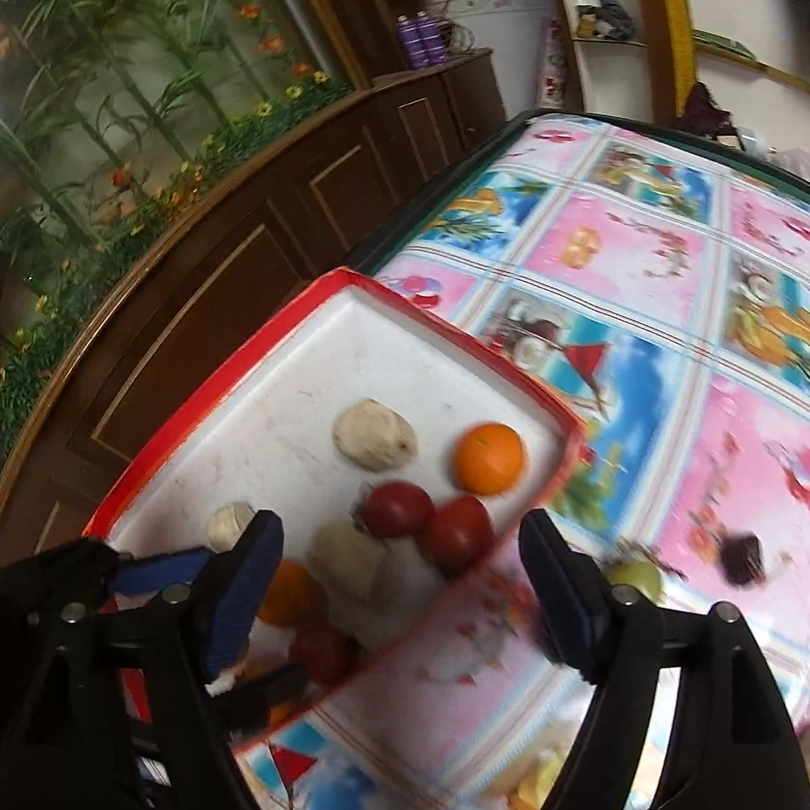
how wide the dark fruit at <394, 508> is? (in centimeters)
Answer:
3.4
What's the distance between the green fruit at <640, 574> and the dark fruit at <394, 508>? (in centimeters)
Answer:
11.1
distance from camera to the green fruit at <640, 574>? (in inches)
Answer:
5.0
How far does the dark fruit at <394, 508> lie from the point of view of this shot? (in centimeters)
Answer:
17.0
